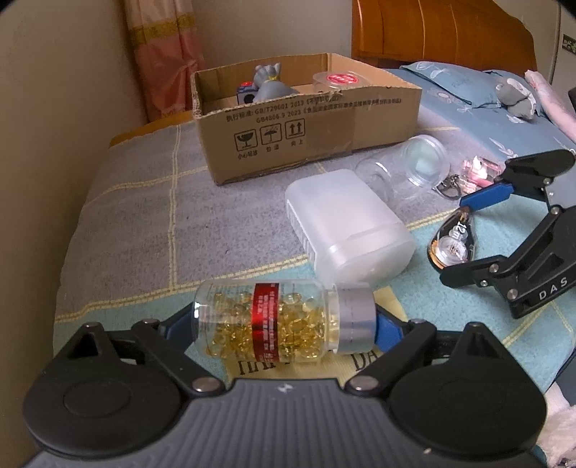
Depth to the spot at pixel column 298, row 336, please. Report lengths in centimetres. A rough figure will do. 12
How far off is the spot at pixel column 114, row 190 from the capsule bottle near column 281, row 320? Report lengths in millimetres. 265
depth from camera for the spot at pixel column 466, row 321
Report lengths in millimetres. 151
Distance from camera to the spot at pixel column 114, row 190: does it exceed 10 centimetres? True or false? true
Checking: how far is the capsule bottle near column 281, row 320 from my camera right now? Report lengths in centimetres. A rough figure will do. 12
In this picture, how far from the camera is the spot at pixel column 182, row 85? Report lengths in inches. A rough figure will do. 29
